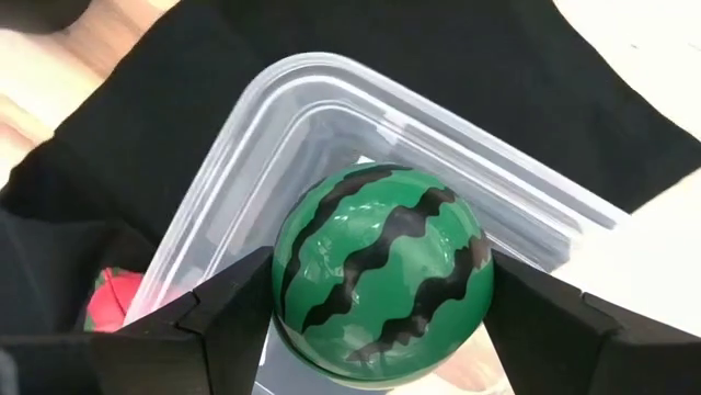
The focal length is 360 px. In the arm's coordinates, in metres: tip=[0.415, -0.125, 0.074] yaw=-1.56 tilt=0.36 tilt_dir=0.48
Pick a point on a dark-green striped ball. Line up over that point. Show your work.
Dark-green striped ball: at (381, 288)
Going straight down, the gripper lands at: (381, 261)
Offset right in the picture ≈ 0.002 m
Offset up in the picture ≈ 0.001 m
Picture right, in the arm's axes = (cos(yaw), sin(yaw)) = (cos(-1.56), sin(-1.56)) = (0.011, -1.000)
Picture up, in the arm's axes = (-sin(yaw), cos(yaw)) = (1.000, 0.011)
Move = offset right · picture right + offset up · picture up = 0.002 · (0.011, -1.000) + 0.001 · (1.000, 0.011) = (0.001, -0.002) m
New position = tip + move = (0.415, -0.125) + (0.001, -0.002) = (0.416, -0.127) m
Distance to move = √(0.001² + (-0.002)²) = 0.002 m
Already lined up (within 0.02 m)? 0.002 < 0.02, so yes
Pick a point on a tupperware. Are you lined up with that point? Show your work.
Tupperware: at (237, 121)
Going straight down, the gripper lands at: (381, 261)
Offset right in the picture ≈ -0.042 m
Offset up in the picture ≈ 0.041 m
Picture right, in the arm's axes = (cos(yaw), sin(yaw)) = (cos(-1.56), sin(-1.56)) = (0.011, -1.000)
Picture up, in the arm's axes = (-sin(yaw), cos(yaw)) = (1.000, 0.011)
Move = offset right · picture right + offset up · picture up = -0.042 · (0.011, -1.000) + 0.041 · (1.000, 0.011) = (0.041, 0.042) m
New position = tip + move = (0.415, -0.125) + (0.041, 0.042) = (0.456, -0.083) m
Distance to move = √(0.041² + 0.042²) = 0.059 m
Lined up (within 0.02 m)? 0.059 ≥ 0.02, so no
